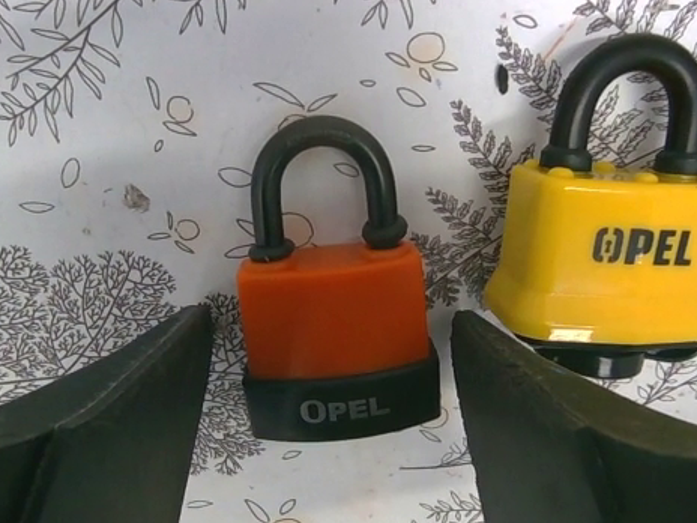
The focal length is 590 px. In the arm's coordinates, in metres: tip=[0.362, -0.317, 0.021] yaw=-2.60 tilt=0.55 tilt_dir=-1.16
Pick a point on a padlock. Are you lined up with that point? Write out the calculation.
Padlock: pixel (606, 280)
Spot straight below the gripper: (329, 323)
Offset right in the picture ≈ 0.055 m
Offset up in the picture ≈ 0.022 m
Picture right, in the arm's axes = (cos(yaw), sin(yaw)) = (cos(-2.60), sin(-2.60)) = (-0.857, -0.516)
Picture up, in the arm's axes = (-sin(yaw), cos(yaw)) = (0.516, -0.857)
Move = offset right * picture right + offset up * picture up = 0.055 * (-0.857, -0.516) + 0.022 * (0.516, -0.857) = (-0.036, -0.047) m
New position = tip + move = (0.362, -0.317) + (-0.036, -0.047) = (0.326, -0.364) m
Distance to move = sqrt((-0.036)^2 + (-0.047)^2) = 0.059 m
Lined up (within 0.02 m)? 0.059 >= 0.02, so no
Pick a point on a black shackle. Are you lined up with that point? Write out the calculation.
Black shackle: pixel (311, 133)
Spot straight below the gripper: (329, 323)
Offset right in the picture ≈ -0.004 m
Offset up in the picture ≈ 0.049 m
Picture right, in the arm's axes = (cos(yaw), sin(yaw)) = (cos(-2.60), sin(-2.60)) = (-0.857, -0.516)
Picture up, in the arm's axes = (-sin(yaw), cos(yaw)) = (0.516, -0.857)
Move = offset right * picture right + offset up * picture up = -0.004 * (-0.857, -0.516) + 0.049 * (0.516, -0.857) = (0.029, -0.040) m
New position = tip + move = (0.362, -0.317) + (0.029, -0.040) = (0.391, -0.357) m
Distance to move = sqrt(0.029^2 + (-0.040)^2) = 0.049 m
Lined up (within 0.02 m)? 0.049 >= 0.02, so no
